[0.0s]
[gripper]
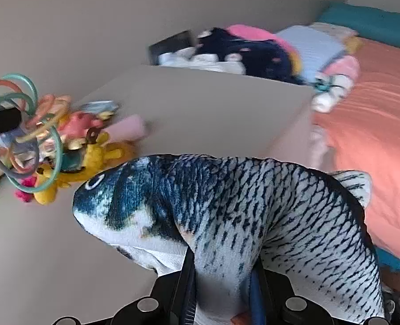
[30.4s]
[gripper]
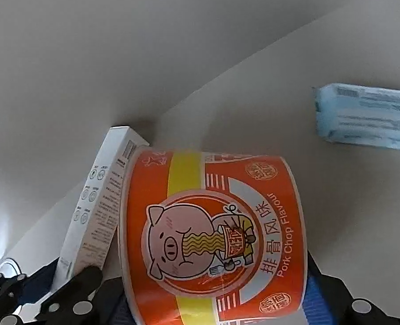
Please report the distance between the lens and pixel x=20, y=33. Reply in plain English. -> Looking through the camera, pixel x=20, y=33 is about 5.1 inches away.
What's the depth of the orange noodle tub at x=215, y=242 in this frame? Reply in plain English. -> From where the picture was taken, the orange noodle tub at x=215, y=242 is about 3.4 inches away.
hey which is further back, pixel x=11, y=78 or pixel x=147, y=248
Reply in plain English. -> For pixel x=11, y=78 versus pixel x=147, y=248, the deeper object is pixel x=11, y=78.
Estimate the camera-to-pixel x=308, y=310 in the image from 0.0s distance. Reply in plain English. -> Relative to the camera, pixel x=308, y=310 in the image from 0.0s sits at a depth of 2.6 inches.
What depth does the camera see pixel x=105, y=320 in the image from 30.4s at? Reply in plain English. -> The distance between the lens and pixel x=105, y=320 in the image from 30.4s is 2.8 inches.
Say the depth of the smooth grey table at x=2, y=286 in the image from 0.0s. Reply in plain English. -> The camera sees the smooth grey table at x=2, y=286 in the image from 0.0s at a depth of 9.4 inches.
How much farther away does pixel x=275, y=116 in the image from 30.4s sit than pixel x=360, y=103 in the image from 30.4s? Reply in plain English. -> From the viewpoint, pixel x=275, y=116 in the image from 30.4s is farther than pixel x=360, y=103 in the image from 30.4s by approximately 1.5 inches.
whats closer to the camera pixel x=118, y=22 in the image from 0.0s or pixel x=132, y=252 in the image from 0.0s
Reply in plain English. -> Of the two, pixel x=118, y=22 in the image from 0.0s and pixel x=132, y=252 in the image from 0.0s, the one nearest the camera is pixel x=132, y=252 in the image from 0.0s.
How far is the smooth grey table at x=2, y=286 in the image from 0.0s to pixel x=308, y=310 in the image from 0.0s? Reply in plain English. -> The segment joining the smooth grey table at x=2, y=286 in the image from 0.0s and pixel x=308, y=310 in the image from 0.0s has a length of 13.2 inches.
